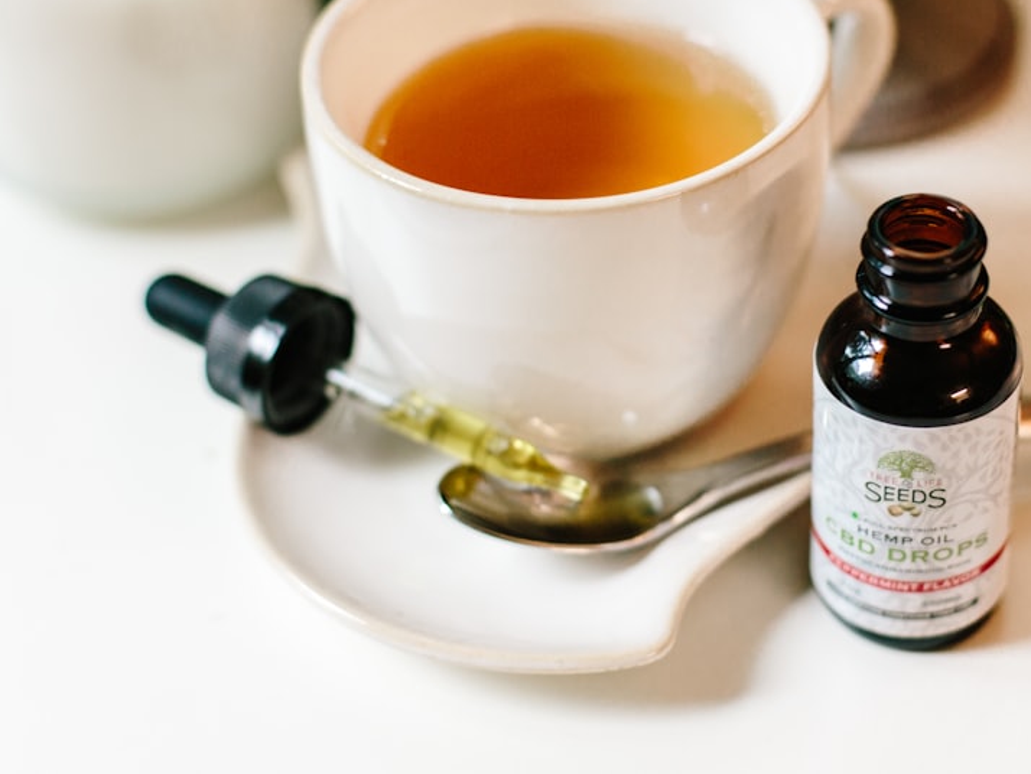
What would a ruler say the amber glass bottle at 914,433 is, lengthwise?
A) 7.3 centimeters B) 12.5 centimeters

A) 7.3 centimeters

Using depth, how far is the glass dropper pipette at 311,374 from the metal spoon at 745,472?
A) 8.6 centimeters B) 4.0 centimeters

A) 8.6 centimeters

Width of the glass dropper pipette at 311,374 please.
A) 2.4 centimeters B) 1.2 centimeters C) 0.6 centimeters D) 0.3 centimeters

A) 2.4 centimeters

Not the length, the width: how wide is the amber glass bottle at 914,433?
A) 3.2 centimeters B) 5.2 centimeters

A) 3.2 centimeters

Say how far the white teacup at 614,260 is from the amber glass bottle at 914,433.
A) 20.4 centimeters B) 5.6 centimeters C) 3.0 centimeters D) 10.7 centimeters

B) 5.6 centimeters

